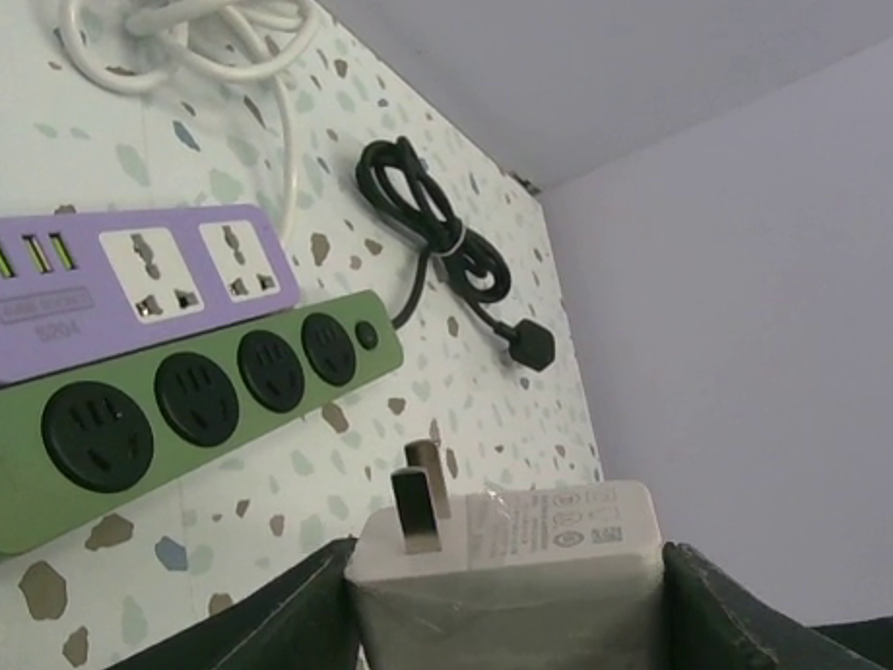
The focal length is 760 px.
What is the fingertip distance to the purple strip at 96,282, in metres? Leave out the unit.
0.194
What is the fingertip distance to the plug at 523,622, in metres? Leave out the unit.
0.022
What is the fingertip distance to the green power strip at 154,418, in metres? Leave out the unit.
0.175
